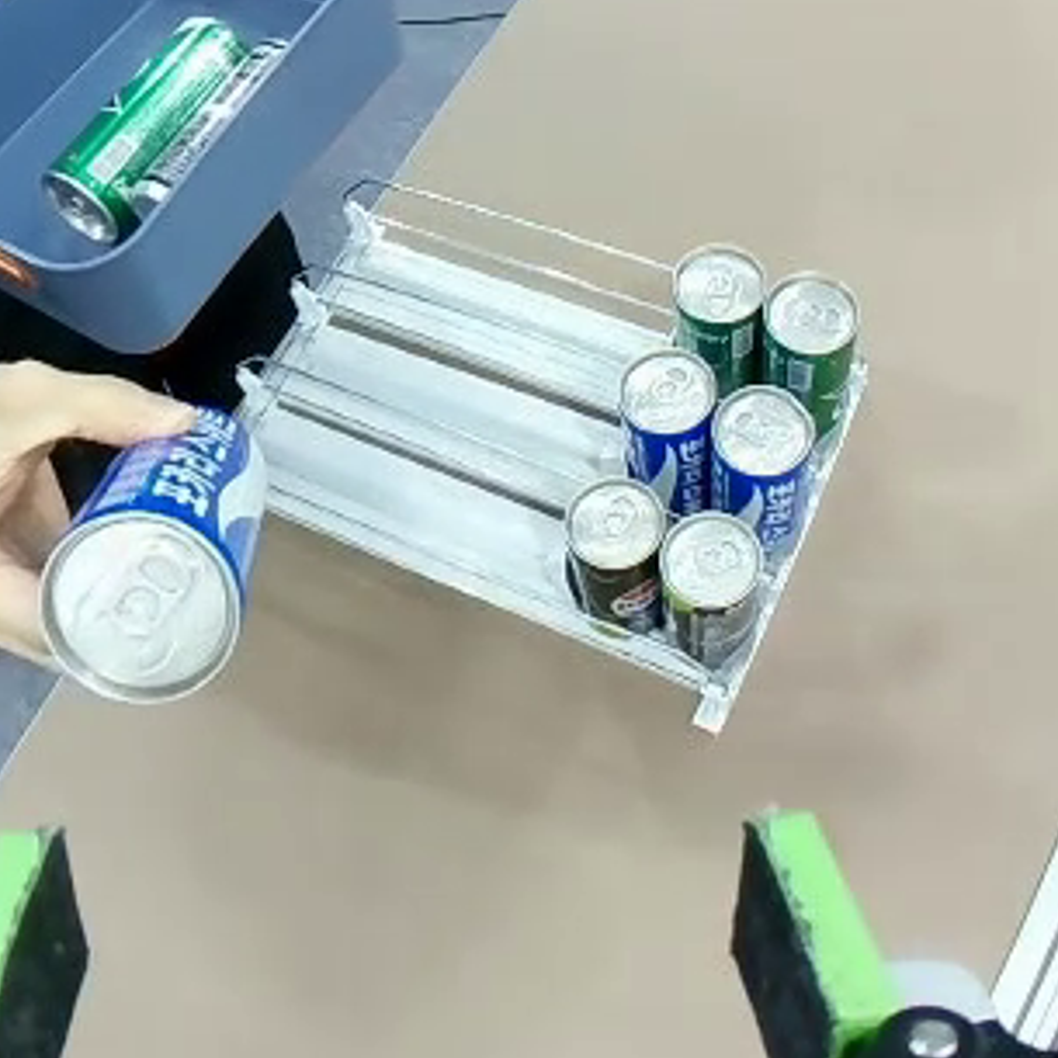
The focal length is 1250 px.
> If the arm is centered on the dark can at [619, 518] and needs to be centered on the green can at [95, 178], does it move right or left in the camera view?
left
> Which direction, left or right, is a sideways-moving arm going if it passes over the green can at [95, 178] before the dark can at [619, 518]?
right
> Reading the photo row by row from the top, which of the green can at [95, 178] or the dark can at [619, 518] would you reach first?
the green can
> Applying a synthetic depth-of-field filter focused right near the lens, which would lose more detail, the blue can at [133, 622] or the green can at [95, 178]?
the green can
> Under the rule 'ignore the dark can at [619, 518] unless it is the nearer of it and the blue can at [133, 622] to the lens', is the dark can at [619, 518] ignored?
yes
